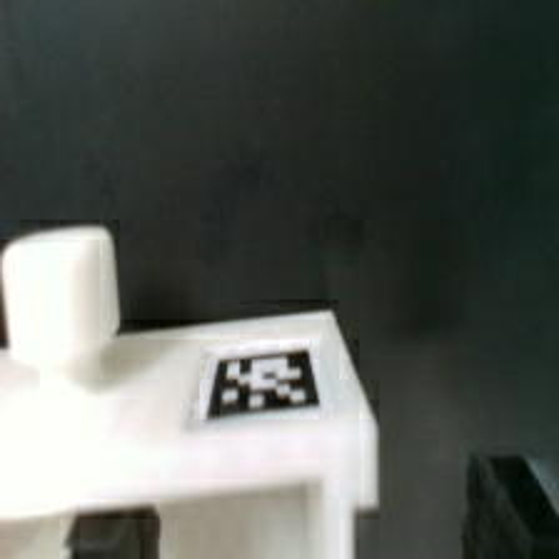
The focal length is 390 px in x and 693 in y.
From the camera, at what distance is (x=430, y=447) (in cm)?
11.2

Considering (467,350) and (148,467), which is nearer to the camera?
(148,467)

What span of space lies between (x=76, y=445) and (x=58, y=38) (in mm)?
59

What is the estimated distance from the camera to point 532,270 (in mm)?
106

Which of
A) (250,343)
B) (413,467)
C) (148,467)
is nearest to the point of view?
(148,467)

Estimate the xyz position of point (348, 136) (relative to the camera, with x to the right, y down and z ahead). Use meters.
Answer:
(0.016, -0.020, 0.099)

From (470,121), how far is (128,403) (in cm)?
8.8

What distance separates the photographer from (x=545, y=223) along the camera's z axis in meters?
0.105

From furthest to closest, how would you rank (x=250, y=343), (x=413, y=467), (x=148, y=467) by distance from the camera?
(x=413, y=467), (x=250, y=343), (x=148, y=467)

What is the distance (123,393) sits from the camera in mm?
77

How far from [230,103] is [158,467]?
2.14 inches

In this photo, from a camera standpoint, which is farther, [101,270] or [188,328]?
[188,328]

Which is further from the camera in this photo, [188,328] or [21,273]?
[188,328]

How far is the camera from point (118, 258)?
101 millimetres

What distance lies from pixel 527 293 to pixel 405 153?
0.134 ft

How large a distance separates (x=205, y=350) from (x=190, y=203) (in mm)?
23

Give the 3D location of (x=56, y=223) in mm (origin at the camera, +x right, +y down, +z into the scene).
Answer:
(-57, -7, 99)

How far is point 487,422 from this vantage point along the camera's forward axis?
4.39 inches

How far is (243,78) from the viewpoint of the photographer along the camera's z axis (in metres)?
0.096

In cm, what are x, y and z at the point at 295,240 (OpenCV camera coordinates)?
(0.3, -0.5, 10.2)

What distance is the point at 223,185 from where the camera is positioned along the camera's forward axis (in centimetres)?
10.0

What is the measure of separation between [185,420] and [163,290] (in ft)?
0.132

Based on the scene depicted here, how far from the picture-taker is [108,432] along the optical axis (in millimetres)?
66
